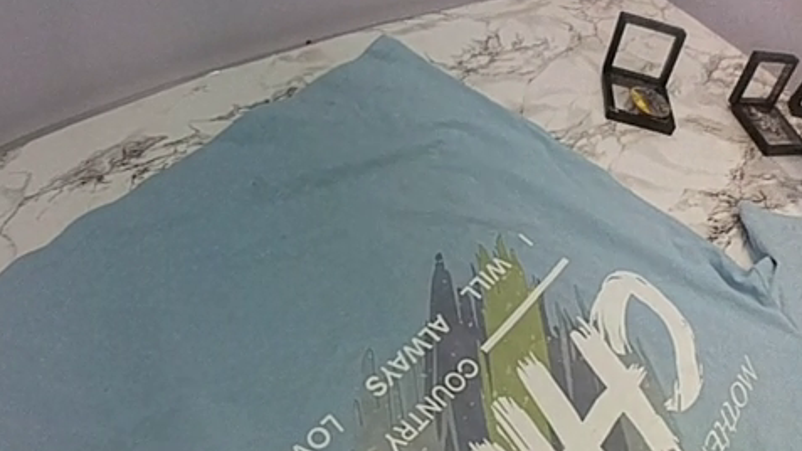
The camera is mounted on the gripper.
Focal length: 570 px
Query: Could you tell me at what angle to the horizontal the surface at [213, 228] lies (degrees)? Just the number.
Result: 0
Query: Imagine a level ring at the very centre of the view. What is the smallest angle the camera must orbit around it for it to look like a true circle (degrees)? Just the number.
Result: 40
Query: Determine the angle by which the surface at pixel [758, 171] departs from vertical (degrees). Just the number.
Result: 90
